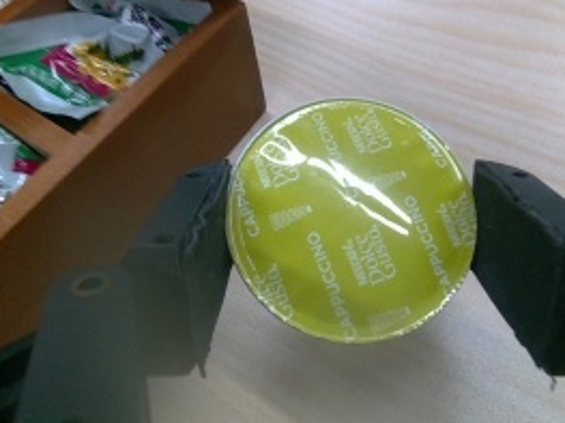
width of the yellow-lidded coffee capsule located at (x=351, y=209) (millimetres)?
47 mm
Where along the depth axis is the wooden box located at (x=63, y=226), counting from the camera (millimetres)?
117 mm
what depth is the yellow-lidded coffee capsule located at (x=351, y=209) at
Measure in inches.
3.4 in
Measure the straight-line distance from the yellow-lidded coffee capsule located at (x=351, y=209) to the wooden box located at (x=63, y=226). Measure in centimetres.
7.6 cm
